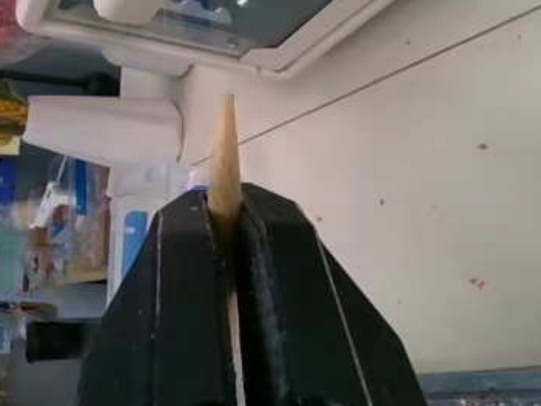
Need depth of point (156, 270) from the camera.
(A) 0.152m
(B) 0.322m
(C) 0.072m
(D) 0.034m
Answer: C
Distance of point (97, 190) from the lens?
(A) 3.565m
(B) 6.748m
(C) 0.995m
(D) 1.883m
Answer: C
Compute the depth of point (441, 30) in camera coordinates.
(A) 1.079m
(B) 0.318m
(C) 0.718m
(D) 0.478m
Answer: B
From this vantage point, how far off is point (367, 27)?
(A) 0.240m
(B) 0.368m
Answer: B
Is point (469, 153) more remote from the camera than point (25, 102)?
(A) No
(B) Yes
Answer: A
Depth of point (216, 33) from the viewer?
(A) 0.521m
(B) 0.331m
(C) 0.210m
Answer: B
